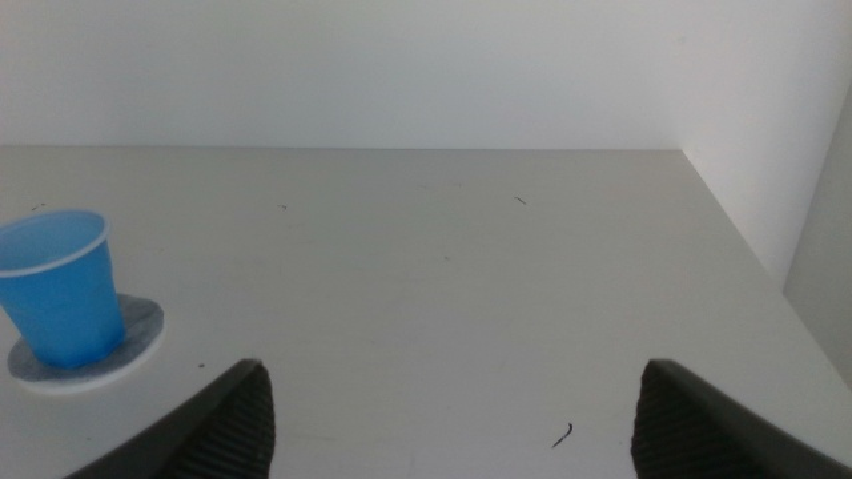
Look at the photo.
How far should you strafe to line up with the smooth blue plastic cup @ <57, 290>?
Roughly 205 mm left.
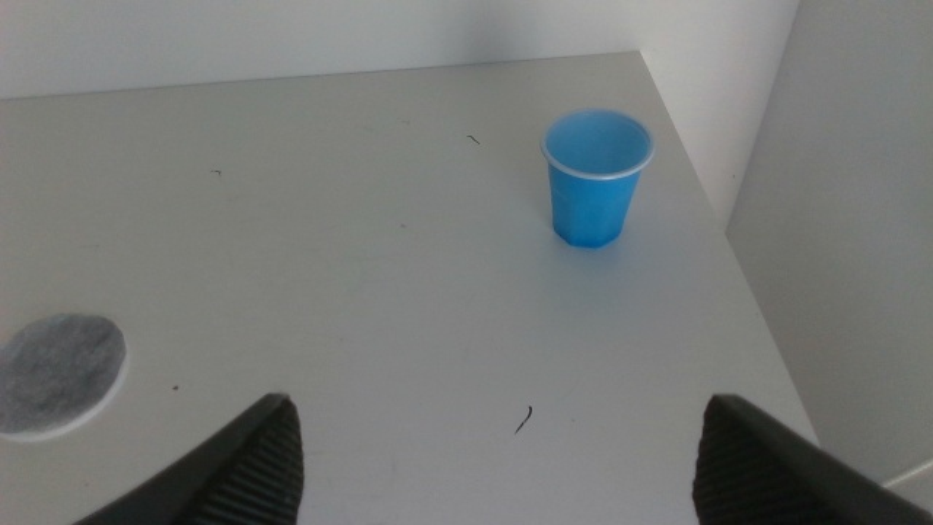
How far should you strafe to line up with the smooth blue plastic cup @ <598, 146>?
Roughly 84 mm right.
